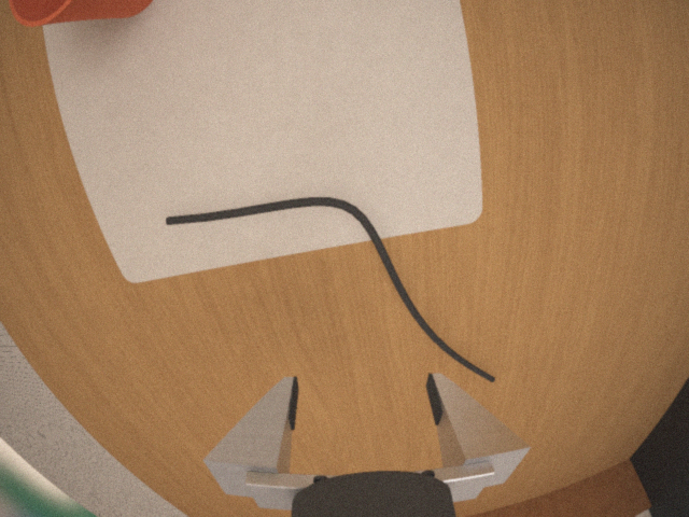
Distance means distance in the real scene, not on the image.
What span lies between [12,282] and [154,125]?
0.313m

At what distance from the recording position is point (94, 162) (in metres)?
0.218

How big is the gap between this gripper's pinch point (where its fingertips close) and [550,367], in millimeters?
303

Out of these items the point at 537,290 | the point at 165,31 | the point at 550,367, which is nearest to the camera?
the point at 165,31

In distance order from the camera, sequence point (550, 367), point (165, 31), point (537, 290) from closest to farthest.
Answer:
point (165, 31) → point (537, 290) → point (550, 367)

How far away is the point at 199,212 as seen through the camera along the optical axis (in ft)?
0.795

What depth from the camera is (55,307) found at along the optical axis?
0.964ft

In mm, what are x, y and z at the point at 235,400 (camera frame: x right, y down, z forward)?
(-125, 162, 351)

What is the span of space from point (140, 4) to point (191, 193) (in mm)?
148

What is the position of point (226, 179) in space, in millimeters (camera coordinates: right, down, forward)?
(-85, -57, 230)

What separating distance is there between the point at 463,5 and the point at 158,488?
0.890 m

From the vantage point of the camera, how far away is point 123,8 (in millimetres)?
141

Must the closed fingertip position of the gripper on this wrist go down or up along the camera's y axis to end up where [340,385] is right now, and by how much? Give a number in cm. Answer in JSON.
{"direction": "down", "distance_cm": 7.3}

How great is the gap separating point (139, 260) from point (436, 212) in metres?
0.253

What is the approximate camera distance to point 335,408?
1.165 ft

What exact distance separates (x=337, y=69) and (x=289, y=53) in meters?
0.034

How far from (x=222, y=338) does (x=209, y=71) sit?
233 mm

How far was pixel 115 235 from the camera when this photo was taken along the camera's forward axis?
0.250 m

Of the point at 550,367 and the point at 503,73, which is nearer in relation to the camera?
the point at 503,73

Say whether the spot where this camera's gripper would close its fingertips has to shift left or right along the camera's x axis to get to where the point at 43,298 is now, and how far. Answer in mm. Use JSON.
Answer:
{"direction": "left", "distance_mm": 366}

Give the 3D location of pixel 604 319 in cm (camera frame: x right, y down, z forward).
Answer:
(29.4, 6.9, 30.1)

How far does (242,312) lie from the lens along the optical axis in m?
0.289

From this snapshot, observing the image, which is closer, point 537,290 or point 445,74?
point 445,74

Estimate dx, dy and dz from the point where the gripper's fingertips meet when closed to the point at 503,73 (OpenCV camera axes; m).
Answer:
(0.101, -0.186, 0.040)

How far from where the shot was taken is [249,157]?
223 mm

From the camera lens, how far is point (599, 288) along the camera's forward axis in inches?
11.00
